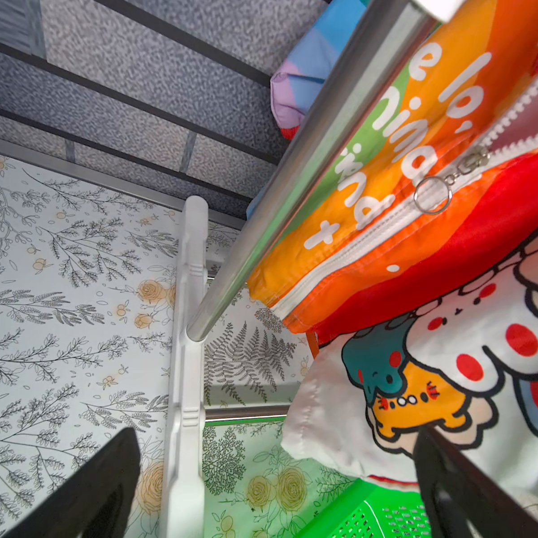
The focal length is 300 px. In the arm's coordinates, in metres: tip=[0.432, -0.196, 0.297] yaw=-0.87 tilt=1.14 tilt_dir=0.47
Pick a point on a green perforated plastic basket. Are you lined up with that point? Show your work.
Green perforated plastic basket: at (372, 510)
Where the gripper would land if lowered straight down: (150, 476)
Gap right in the image ~ 0.258 m
Gap up in the image ~ -0.029 m
Image right, in the arm's axes = (cos(yaw), sin(yaw)) = (cos(-0.87), sin(-0.87)) = (0.645, -0.764)
Image up, in the arm's axes = (-sin(yaw), cos(yaw)) = (0.764, 0.645)
Move = gap right * image right + gap up * image up = 0.258 * (0.645, -0.764) + (-0.029) * (0.764, 0.645) = (0.144, -0.216) m
Target = tip + move = (0.432, -0.196) + (0.144, -0.216) = (0.576, -0.412) m
Distance to move = sqrt(0.144**2 + (-0.216)**2) = 0.260 m
Lined up (within 0.02 m)? 0.260 >= 0.02, so no
